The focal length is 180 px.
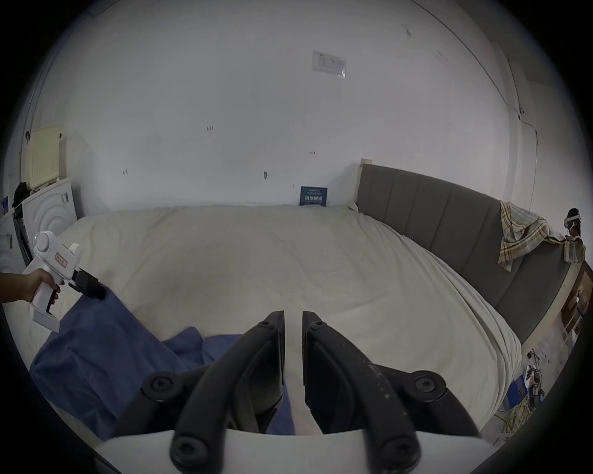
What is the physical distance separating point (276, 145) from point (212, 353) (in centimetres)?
100.0

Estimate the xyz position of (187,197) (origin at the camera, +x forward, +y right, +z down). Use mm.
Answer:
(916, -668, -243)

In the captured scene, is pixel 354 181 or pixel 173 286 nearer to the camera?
pixel 173 286

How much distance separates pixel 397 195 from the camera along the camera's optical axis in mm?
687

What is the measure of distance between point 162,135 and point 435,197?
139.0 centimetres

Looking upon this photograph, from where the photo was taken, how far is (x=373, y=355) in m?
0.242

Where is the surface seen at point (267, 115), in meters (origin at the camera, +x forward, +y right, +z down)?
(0.827, -0.168, -0.687)

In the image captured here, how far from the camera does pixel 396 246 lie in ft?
1.894

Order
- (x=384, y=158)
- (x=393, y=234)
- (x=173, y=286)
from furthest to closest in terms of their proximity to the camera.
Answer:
(x=384, y=158) → (x=393, y=234) → (x=173, y=286)

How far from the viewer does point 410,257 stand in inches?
19.90

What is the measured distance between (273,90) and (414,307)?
116.5cm

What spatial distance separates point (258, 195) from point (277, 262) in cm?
65.9

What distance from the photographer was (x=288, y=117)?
33.61 inches

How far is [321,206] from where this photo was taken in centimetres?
108.8

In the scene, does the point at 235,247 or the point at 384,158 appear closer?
the point at 235,247

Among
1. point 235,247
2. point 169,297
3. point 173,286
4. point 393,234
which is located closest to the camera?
point 169,297

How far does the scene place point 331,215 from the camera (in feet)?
2.895

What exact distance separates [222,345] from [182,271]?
0.255 metres

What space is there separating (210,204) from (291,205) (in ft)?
1.635

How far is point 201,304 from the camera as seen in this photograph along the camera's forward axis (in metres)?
0.313

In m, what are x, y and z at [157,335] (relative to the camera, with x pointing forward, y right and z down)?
(0.221, -0.258, 0.180)

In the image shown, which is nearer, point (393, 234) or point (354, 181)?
point (393, 234)

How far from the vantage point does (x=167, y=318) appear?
260 mm
